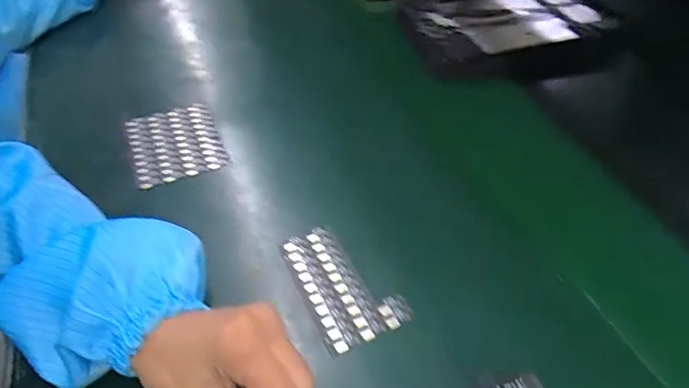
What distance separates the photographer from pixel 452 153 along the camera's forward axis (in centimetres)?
88.4

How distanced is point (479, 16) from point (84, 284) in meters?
0.524

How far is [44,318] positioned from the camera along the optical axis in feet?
0.947

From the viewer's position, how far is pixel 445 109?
784mm

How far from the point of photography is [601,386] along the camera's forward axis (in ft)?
1.072

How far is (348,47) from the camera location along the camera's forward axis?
0.844 metres

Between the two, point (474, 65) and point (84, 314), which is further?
point (474, 65)

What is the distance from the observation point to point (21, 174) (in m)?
0.341

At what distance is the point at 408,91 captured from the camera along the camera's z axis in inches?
31.32

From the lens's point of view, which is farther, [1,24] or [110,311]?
[1,24]

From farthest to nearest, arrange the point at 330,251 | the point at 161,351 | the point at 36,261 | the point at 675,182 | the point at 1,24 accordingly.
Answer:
1. the point at 675,182
2. the point at 1,24
3. the point at 330,251
4. the point at 36,261
5. the point at 161,351

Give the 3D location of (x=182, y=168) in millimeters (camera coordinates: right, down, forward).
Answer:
(-147, -23, 440)

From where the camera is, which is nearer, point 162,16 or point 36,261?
point 36,261

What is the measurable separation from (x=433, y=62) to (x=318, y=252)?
0.345m

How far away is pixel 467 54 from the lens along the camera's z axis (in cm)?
55.9

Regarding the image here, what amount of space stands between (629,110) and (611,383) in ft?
1.667

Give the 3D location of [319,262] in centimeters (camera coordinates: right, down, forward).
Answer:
(-1.9, 5.2, 36.6)

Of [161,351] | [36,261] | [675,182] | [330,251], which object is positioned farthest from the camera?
[675,182]

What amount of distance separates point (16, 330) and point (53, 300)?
27mm

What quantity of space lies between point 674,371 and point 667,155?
0.555m

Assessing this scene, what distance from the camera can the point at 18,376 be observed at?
31.0 centimetres

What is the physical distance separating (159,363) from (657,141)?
777mm

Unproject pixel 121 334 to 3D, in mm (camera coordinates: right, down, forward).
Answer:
(-126, 79, 272)
